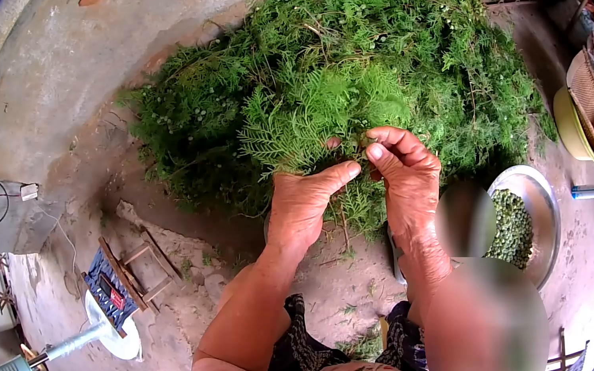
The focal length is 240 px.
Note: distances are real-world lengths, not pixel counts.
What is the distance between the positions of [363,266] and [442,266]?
20.50 inches

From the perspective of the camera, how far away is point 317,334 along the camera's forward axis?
690 mm

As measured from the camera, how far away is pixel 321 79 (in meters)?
0.490

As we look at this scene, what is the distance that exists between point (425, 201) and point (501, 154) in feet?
2.316

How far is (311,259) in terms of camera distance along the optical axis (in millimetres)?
720

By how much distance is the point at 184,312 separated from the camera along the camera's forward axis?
0.767m

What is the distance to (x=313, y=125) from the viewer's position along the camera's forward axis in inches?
10.22

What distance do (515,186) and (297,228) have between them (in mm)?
855

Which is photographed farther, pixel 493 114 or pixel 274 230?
pixel 493 114

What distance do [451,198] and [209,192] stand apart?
83.7 cm

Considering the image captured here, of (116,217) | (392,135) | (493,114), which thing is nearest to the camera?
(392,135)

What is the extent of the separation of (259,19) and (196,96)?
276mm

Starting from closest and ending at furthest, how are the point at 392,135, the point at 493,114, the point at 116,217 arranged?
1. the point at 392,135
2. the point at 493,114
3. the point at 116,217

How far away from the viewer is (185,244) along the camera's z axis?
2.564 ft

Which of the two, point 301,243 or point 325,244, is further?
point 325,244

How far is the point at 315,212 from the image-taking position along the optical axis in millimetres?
236

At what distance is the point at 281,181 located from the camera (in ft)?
0.813

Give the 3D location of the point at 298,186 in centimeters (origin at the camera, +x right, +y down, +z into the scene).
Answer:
(0.2, 0.1, 23.7)

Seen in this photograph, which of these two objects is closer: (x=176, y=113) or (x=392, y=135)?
(x=392, y=135)

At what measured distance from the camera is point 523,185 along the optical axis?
1.853 feet

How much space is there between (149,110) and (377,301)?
0.901 metres

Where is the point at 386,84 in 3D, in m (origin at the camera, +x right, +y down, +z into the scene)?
(0.197, -0.231, 0.489)

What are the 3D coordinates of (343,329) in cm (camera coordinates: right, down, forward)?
(14.4, 46.5, 67.9)
